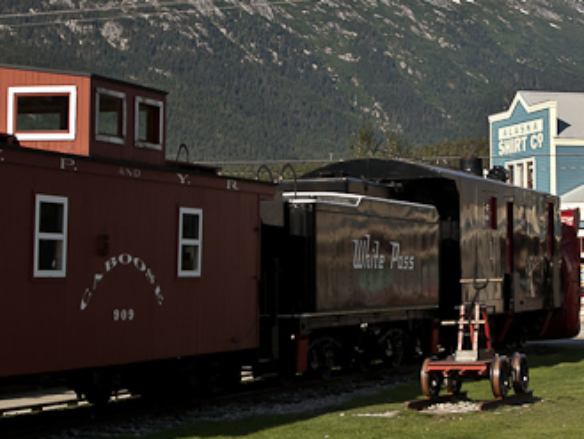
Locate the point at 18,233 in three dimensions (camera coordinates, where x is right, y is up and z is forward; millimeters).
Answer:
(-2928, -150, 13253)

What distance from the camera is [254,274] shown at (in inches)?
711

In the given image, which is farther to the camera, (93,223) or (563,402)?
(563,402)

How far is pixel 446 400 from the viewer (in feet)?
55.4

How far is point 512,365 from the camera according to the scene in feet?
55.0

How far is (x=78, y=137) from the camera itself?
16517 mm

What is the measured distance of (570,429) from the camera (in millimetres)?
14138

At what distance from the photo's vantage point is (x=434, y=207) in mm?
22948

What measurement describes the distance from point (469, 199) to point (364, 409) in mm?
8142

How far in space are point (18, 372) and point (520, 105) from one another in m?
42.2

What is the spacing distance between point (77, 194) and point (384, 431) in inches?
178

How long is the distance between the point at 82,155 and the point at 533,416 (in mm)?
6607

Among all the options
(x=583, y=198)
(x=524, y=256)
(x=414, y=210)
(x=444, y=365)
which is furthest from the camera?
(x=583, y=198)

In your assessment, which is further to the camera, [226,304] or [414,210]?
[414,210]

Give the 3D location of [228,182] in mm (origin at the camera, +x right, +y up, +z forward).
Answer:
(-906, 537, 17420)

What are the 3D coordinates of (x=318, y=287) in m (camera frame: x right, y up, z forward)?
(0.43, -1.07, 19.22)

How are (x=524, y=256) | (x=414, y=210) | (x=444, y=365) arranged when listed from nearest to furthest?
(x=444, y=365)
(x=414, y=210)
(x=524, y=256)

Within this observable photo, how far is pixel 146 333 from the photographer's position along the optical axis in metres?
15.5

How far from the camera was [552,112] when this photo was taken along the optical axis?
5069 cm

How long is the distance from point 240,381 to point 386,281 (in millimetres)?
3545

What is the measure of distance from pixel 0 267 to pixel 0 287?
21 centimetres

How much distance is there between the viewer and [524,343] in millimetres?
28668

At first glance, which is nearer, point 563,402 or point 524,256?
point 563,402
